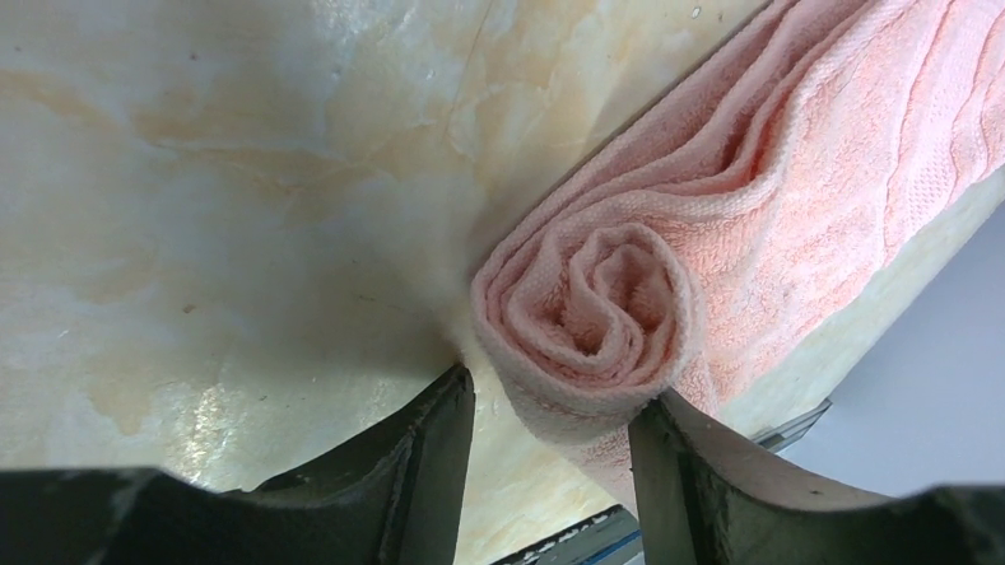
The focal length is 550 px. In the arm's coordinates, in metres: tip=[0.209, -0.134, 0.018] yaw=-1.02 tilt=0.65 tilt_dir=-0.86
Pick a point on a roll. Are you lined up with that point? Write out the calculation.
Roll: pixel (590, 318)
Where the gripper would land if lowered straight down: (546, 376)
Gap right in the picture: about 0.003 m
Gap up in the picture: about 0.030 m
Picture right, in the arm's axes = (cos(yaw), sin(yaw)) = (cos(-1.02), sin(-1.02)) = (0.523, -0.852)
Picture up, in the arm's axes = (-sin(yaw), cos(yaw)) = (0.852, 0.523)
Move = gap right * picture right + gap up * picture up = 0.003 * (0.523, -0.852) + 0.030 * (0.852, 0.523) = (0.027, 0.013) m
Target = tip + move = (0.209, -0.134) + (0.027, 0.013) = (0.236, -0.121) m
Distance to move = sqrt(0.027^2 + 0.013^2) = 0.030 m
Lined up (within 0.02 m)? 0.030 >= 0.02, so no
